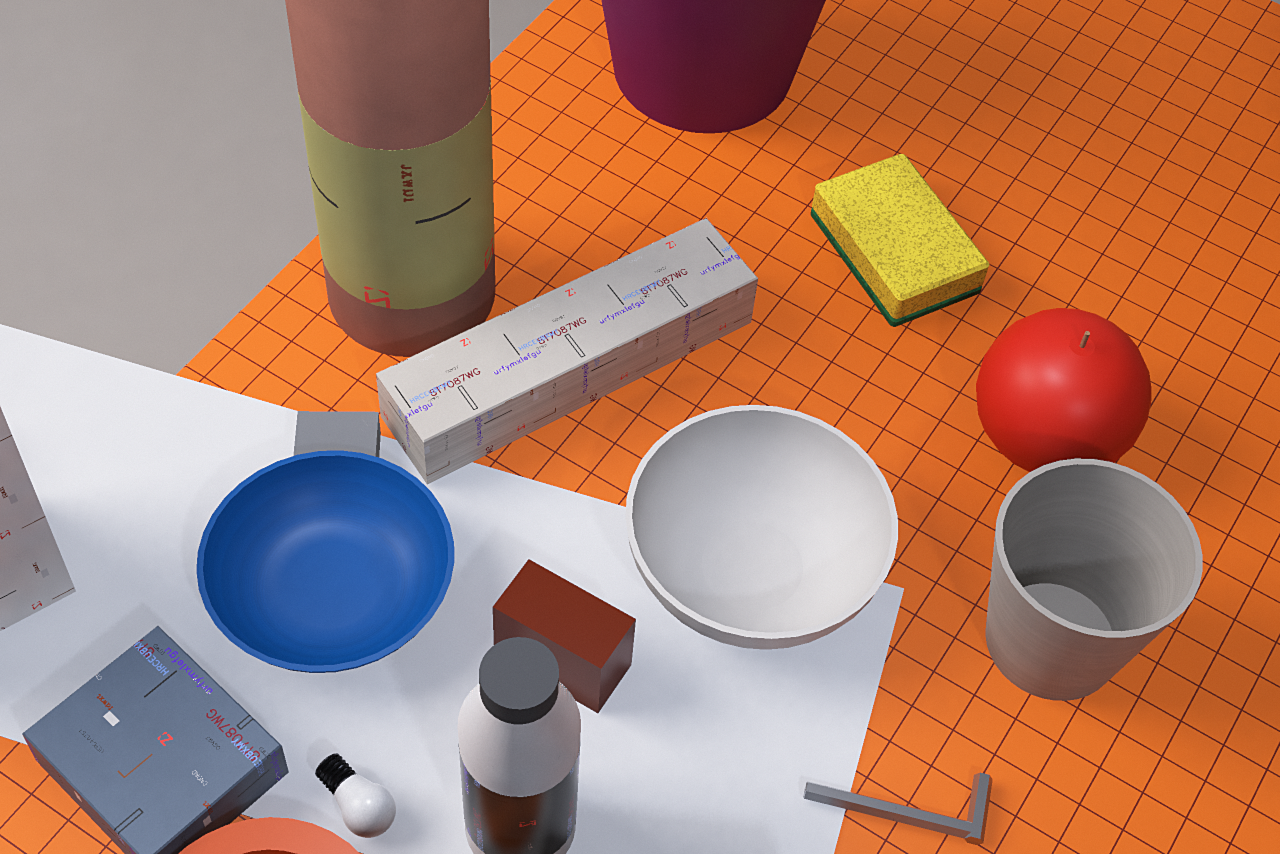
Operator: Depth-wise, how much farther is the box at [565, 349] than the bottle at [519, 753]? Write numbers in words.
Robot: twenty centimetres
Operator: The bottle at [519, 753] is how far from the bowl at [325, 561]? Write numbers in words.
Robot: twenty-one centimetres
Operator: Can you estimate how far the box at [565, 349] is from the sponge at [898, 239]? Write numbers in words.
Robot: twenty centimetres
Operator: How much is the distance from pixel [299, 553] to pixel [297, 180]? Write numbers in words.
Robot: one hundred ten centimetres
Operator: Estimate the distance that separates pixel [401, 365] and pixel [913, 233]. Write numbers in words.
Robot: twenty-eight centimetres
Operator: Work out how far the bowl at [325, 561] is from the camera's viewpoint. Write numbers in words.
Robot: eighty-eight centimetres
Operator: I'd like to know the distance between pixel [879, 498] and pixel [341, 413]. Write numbers in words.
Robot: twenty-six centimetres
